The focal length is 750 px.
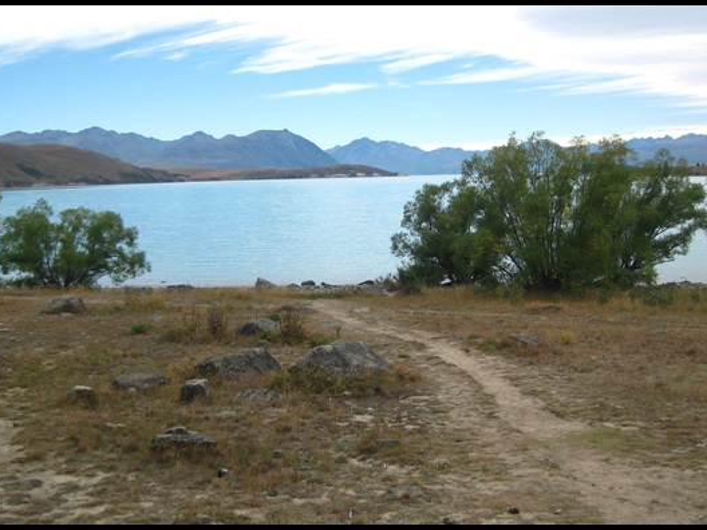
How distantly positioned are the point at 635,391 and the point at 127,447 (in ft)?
25.5

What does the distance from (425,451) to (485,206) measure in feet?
76.1

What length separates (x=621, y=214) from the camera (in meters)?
30.5

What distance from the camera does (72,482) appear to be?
8.15 m

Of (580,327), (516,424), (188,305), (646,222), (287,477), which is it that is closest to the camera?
(287,477)

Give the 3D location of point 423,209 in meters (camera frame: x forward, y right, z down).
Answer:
(37.95, 3.58, -2.83)

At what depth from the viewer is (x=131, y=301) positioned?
913 inches

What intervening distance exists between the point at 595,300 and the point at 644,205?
966 cm

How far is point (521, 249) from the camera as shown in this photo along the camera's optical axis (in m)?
29.9

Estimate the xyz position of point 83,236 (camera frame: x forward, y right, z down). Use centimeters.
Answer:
(3792, -1363, -145)

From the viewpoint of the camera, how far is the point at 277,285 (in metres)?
44.0

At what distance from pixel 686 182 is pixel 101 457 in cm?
3403

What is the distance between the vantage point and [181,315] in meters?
21.3

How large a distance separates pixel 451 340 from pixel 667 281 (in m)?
31.6

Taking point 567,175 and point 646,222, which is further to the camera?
point 646,222

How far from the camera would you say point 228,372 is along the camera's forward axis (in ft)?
42.6

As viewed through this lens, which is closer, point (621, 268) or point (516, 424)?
point (516, 424)

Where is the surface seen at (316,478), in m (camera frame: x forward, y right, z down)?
(8.25, -0.41, 2.36)

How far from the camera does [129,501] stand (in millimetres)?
7549

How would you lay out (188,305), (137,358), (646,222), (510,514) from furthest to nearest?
(646,222) > (188,305) > (137,358) > (510,514)

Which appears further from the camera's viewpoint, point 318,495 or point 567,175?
point 567,175

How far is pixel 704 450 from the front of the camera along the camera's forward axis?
29.3ft

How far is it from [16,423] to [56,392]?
181 centimetres
